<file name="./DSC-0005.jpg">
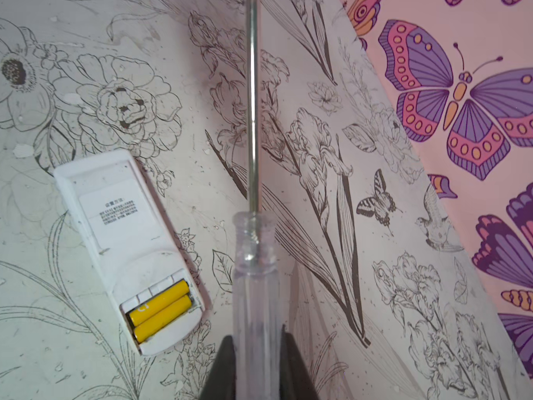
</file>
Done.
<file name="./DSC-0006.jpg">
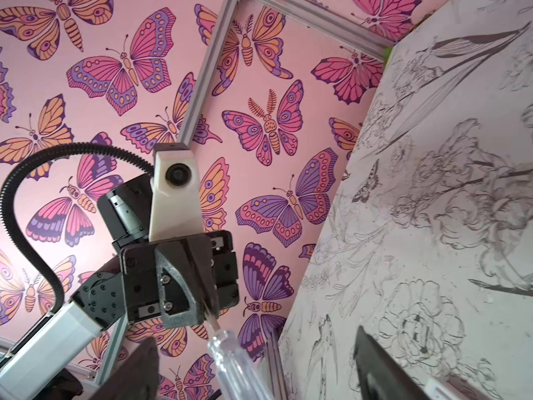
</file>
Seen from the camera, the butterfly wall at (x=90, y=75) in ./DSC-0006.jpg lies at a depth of 62.5 cm.
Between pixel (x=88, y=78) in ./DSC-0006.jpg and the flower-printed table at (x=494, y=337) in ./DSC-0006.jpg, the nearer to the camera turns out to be the flower-printed table at (x=494, y=337) in ./DSC-0006.jpg.
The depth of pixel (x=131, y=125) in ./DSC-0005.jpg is 23.6 cm.
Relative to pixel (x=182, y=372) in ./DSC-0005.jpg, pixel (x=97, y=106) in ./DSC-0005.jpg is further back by 3.2 cm.
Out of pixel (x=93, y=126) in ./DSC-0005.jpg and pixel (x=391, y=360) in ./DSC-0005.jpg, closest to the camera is pixel (x=93, y=126) in ./DSC-0005.jpg.
